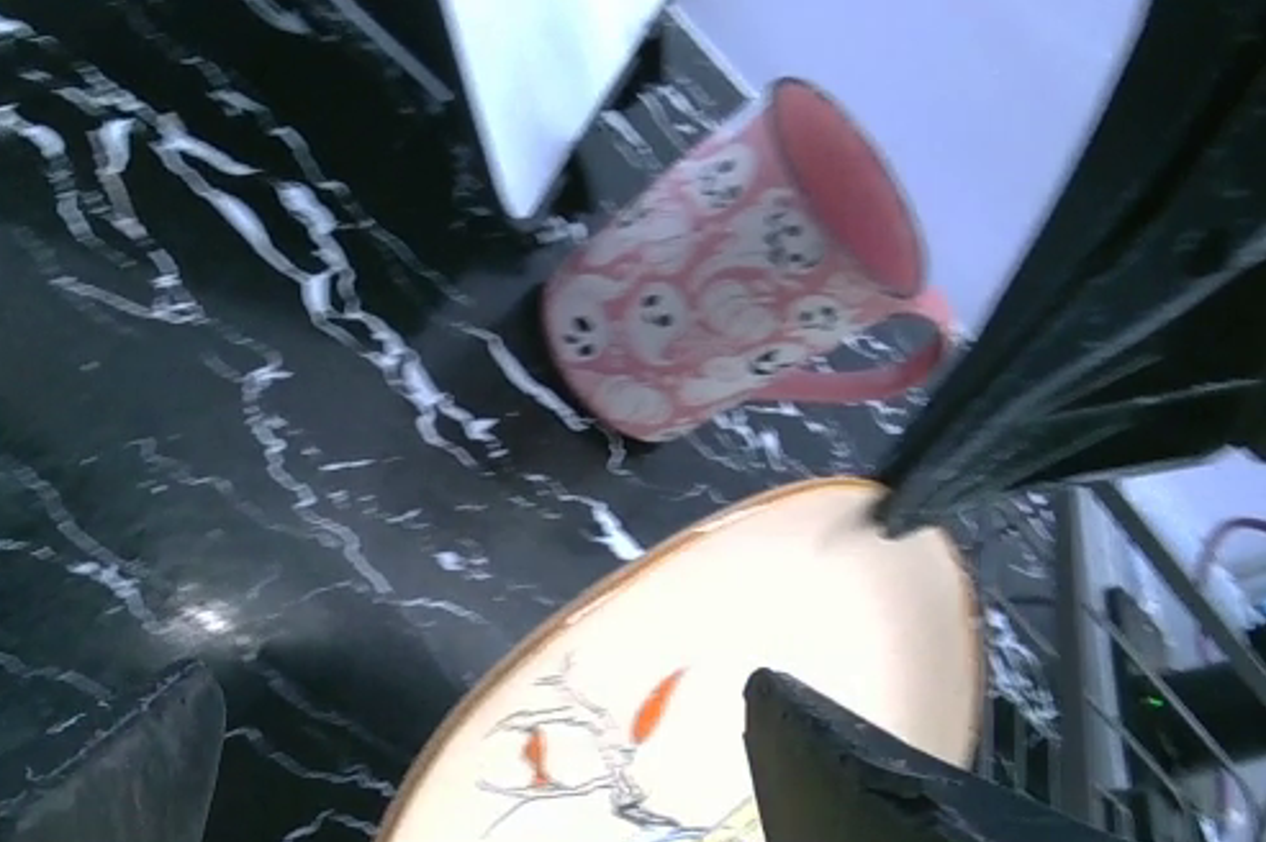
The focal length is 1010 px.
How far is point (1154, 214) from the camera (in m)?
0.187
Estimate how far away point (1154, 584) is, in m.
0.755
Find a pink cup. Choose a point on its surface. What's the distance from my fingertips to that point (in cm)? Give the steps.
Where the fingertips would meet: pixel (486, 691), depth ~ 14.9 cm
Pink cup: pixel (779, 242), depth ~ 31.8 cm
Ahead = object depth - fingertip depth = 31.8 - 14.9 = 16.9 cm
Right of the fingertips ~ 9.1 cm
Down from the fingertips ~ -12.1 cm
Distance = sqrt(ahead**2 + right**2 + down**2) = sqrt(16.9**2 + 9.1**2 + (-12.1)**2) = 22.7 cm
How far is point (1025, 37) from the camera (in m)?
0.638
